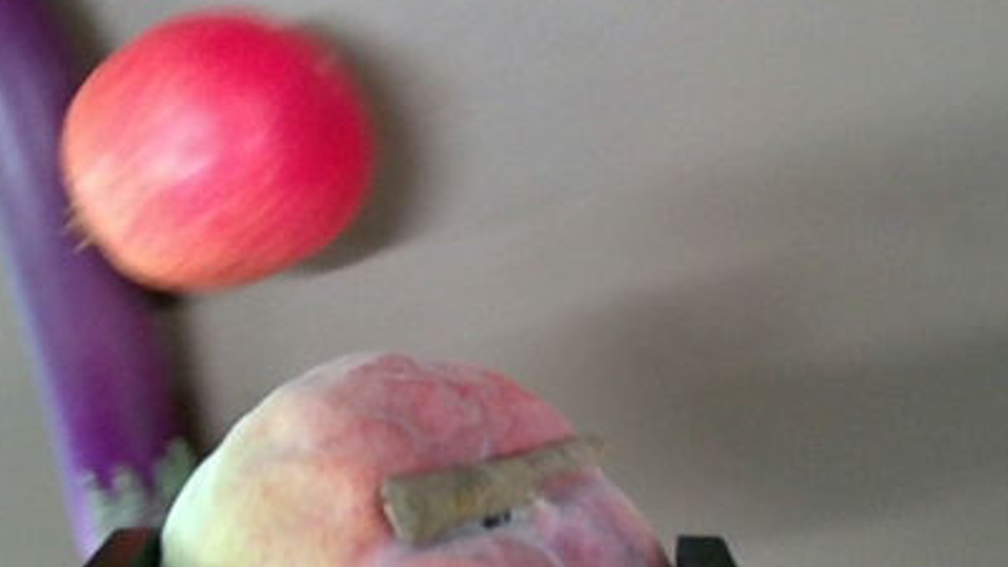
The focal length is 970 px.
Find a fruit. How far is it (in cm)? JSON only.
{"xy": [214, 149], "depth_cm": 23.6}
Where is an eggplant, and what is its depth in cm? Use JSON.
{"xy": [36, 206], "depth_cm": 28.4}
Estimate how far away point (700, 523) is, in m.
0.295
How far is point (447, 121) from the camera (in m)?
0.292
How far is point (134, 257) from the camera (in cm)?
24.7
